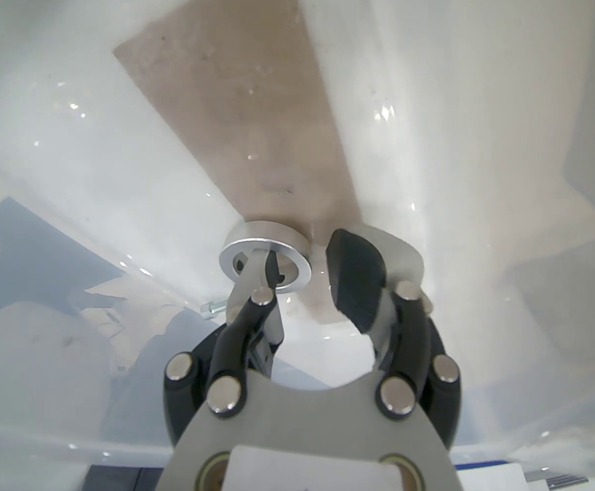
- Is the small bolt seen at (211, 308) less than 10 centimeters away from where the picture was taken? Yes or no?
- No
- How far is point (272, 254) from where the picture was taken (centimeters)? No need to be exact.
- 11 centimeters
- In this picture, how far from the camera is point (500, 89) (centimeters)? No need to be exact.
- 6 centimeters
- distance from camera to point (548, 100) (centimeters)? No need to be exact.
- 7 centimeters
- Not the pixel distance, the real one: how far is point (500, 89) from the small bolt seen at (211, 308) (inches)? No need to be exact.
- 7 inches
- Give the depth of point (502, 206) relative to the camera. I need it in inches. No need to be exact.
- 4 inches
